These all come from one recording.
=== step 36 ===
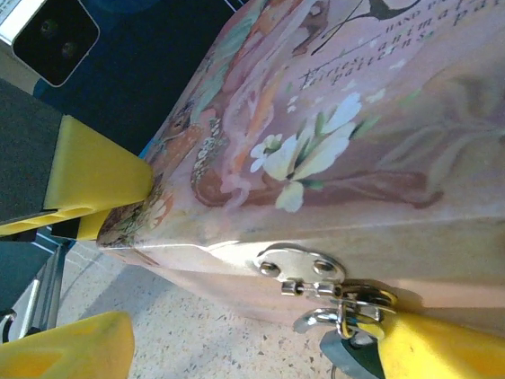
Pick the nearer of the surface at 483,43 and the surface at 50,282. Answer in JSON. {"value": "surface at 483,43"}
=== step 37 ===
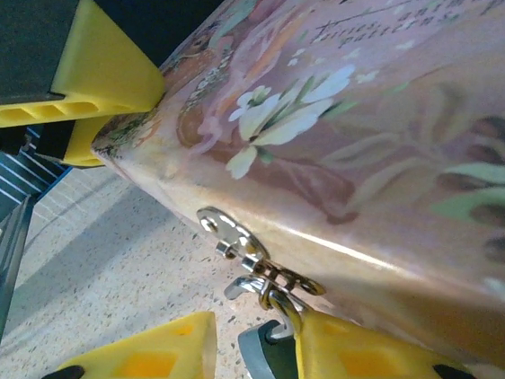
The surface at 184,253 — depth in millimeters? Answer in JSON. {"value_mm": 216}
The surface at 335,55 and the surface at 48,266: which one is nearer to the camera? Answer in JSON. {"value": "surface at 335,55"}
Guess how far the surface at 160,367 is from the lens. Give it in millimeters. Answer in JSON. {"value_mm": 71}
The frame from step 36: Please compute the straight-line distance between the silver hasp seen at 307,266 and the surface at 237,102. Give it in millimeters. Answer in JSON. {"value_mm": 76}
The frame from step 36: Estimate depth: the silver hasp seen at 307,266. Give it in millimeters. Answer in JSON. {"value_mm": 76}
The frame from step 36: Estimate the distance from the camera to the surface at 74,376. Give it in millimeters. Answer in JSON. {"value_mm": 65}
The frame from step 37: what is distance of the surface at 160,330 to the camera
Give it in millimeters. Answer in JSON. {"value_mm": 78}
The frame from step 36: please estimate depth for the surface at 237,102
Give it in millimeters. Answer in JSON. {"value_mm": 131}
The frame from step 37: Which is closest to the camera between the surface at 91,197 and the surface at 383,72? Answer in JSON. {"value": "surface at 383,72"}
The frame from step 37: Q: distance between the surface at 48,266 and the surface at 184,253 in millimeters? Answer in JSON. {"value_mm": 201}
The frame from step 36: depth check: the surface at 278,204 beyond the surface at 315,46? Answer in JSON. {"value": false}
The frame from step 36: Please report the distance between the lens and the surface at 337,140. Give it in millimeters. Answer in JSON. {"value_mm": 75}
